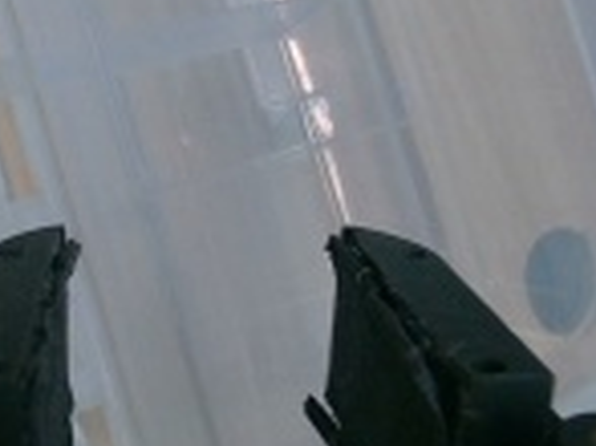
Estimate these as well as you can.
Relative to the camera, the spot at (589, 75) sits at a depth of forty-four centimetres.
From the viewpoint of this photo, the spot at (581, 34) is forty-four centimetres away.
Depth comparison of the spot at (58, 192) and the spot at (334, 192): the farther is the spot at (334, 192).
